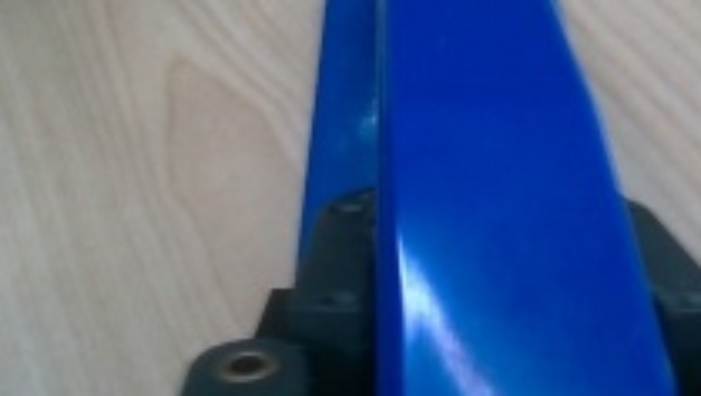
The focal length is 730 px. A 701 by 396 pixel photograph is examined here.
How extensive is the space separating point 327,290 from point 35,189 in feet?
0.300

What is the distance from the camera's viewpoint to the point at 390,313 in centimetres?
7.2

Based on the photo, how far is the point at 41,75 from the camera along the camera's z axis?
16.5 centimetres

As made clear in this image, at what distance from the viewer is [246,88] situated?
158mm

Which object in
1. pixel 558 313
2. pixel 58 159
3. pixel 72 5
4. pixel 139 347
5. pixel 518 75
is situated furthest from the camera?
pixel 72 5

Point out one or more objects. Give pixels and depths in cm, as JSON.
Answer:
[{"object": "blue stapler", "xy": [501, 229], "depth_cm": 7.6}]

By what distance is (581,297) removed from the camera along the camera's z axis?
70 millimetres

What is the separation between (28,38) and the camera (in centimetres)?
17.1

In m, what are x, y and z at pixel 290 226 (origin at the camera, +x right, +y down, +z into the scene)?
(-0.011, 0.005, 0.139)

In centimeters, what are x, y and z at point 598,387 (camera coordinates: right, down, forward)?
(2.3, 1.7, 6.4)

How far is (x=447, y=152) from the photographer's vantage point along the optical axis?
84 millimetres

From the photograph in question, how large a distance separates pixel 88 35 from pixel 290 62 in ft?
0.153

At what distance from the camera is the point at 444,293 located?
0.236ft

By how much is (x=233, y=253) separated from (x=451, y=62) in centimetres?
6.2

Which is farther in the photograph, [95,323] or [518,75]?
[95,323]

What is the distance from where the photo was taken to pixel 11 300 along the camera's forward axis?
0.137m

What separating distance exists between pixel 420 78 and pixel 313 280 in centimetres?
3.0

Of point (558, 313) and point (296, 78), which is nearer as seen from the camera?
point (558, 313)
